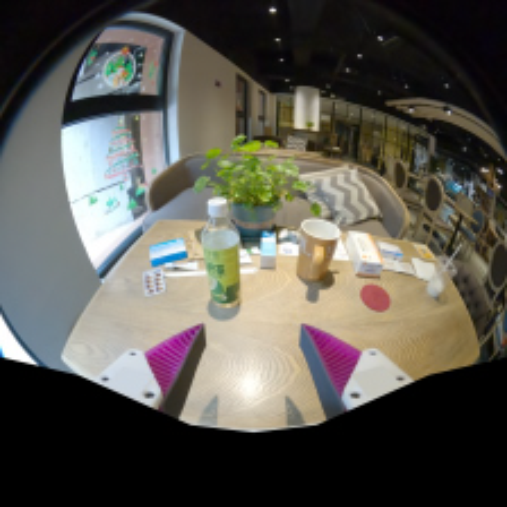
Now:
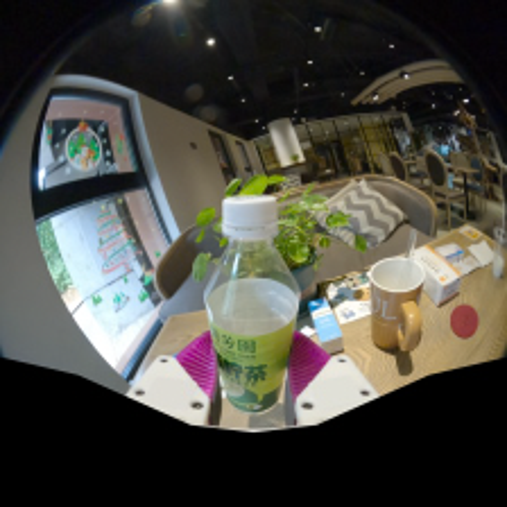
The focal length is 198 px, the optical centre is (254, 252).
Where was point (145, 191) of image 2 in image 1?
[161, 114]
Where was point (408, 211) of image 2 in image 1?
[384, 212]
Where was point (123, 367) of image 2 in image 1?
[99, 264]
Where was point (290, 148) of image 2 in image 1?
[309, 115]
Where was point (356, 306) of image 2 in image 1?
[295, 248]
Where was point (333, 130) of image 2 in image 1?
[358, 116]
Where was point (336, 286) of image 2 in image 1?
[287, 231]
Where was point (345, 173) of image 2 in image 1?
[352, 157]
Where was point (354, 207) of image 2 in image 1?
[337, 186]
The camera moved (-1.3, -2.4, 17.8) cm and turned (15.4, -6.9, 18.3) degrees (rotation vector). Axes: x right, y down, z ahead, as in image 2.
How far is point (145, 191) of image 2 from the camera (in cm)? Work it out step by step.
Same point in image 1: (161, 114)
Lens distortion: too large to triangulate
Estimated depth ≈ 149.0 cm
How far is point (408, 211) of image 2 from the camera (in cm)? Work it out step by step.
Same point in image 1: (384, 212)
Lens distortion: too large to triangulate
Estimated depth ≈ 97.4 cm
